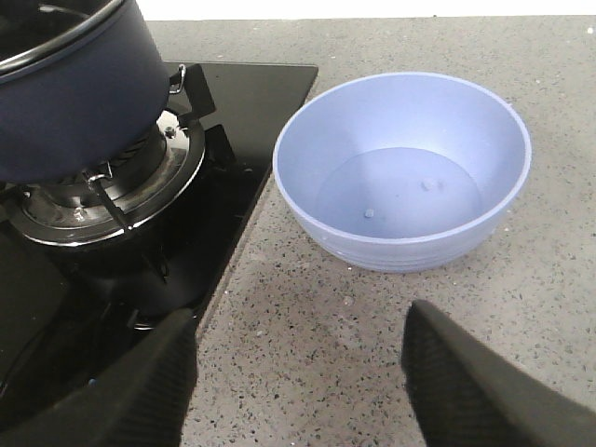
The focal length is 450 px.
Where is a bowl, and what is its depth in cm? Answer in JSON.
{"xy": [400, 168], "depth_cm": 34.0}
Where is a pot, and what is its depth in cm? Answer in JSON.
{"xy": [86, 86], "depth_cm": 27.7}
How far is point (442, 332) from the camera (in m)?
0.094
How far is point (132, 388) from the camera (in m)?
0.077
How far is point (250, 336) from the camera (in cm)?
28.6
